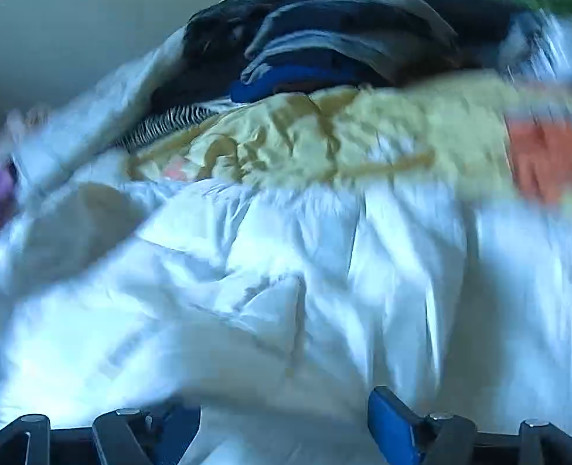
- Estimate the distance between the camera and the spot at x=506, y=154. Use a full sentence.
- The camera depth at the spot at x=506, y=154 is 32.3 centimetres.
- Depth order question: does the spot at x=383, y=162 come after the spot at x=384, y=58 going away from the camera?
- nope
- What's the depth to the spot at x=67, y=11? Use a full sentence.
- The spot at x=67, y=11 lies at roughly 157.7 centimetres from the camera.
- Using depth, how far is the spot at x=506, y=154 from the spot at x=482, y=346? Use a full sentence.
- distance from the spot at x=506, y=154 to the spot at x=482, y=346 is roughly 20.3 centimetres
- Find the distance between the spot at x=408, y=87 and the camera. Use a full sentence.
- From the viewpoint of this photo, the spot at x=408, y=87 is 47.7 centimetres away.
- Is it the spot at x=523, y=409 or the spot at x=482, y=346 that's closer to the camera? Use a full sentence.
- Looking at the spot at x=523, y=409 and the spot at x=482, y=346, the camera sits closer to the spot at x=523, y=409.
